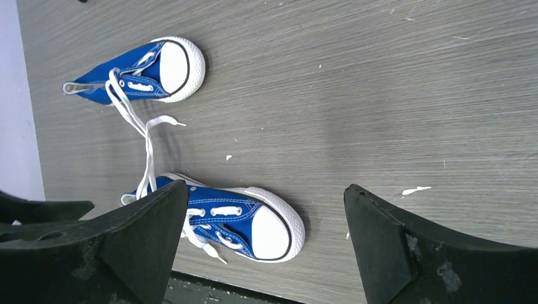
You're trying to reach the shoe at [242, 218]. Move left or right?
Left, I think.
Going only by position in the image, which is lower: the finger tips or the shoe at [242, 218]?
In the image, the shoe at [242, 218] appears lower than the finger tips.
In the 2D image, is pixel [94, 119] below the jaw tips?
No.
